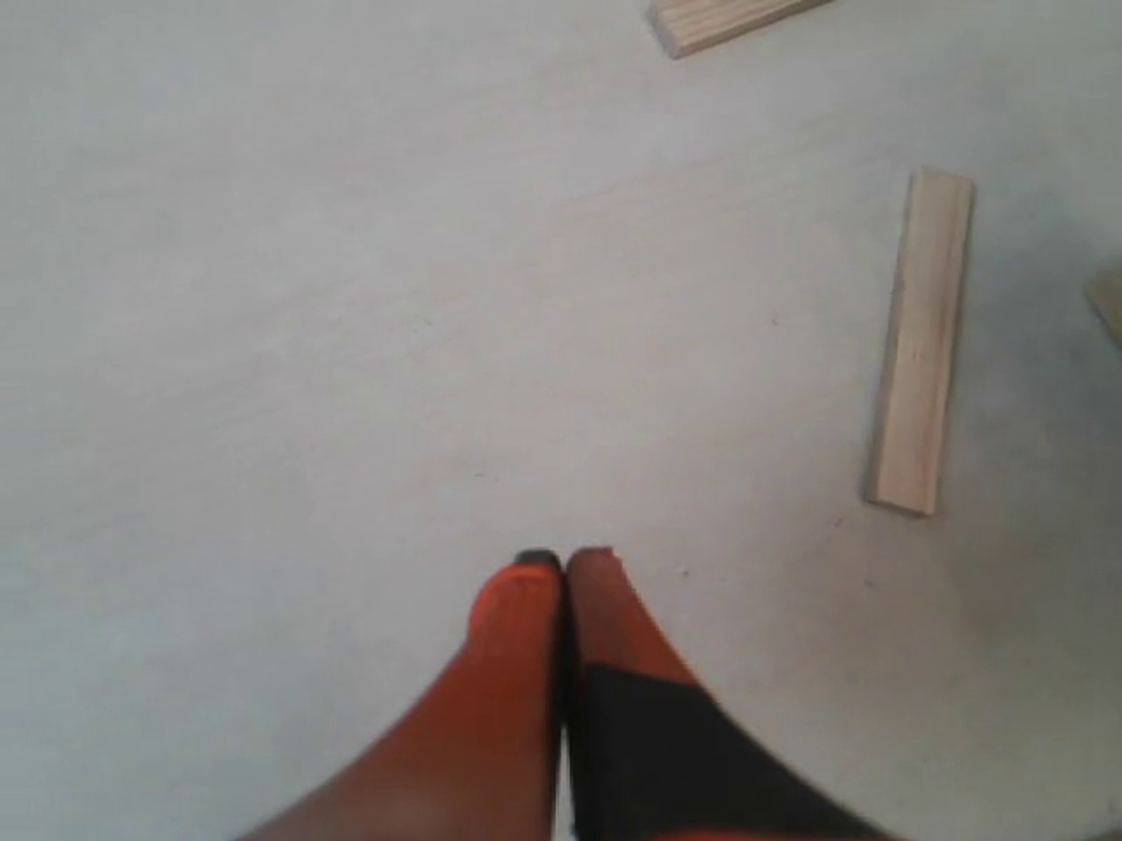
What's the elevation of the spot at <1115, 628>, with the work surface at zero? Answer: about 0.0 centimeters
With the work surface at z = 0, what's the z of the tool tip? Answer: about 9.8 centimeters
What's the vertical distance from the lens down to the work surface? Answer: about 22.0 centimeters
